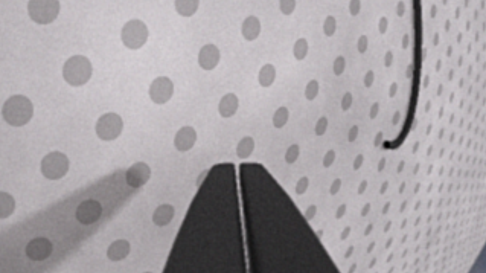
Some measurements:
The end effector reaches the spot at 73,115 with its fingertips after moving 5.1 centimeters to the left, 1.6 centimeters up and 0.8 centimeters forward.
To be in line with the spot at 209,145, the fingertips should slide 0.8 centimeters to the left.
The forward distance from the fingertips along the tool axis to the spot at 209,145 is 3.2 centimeters.
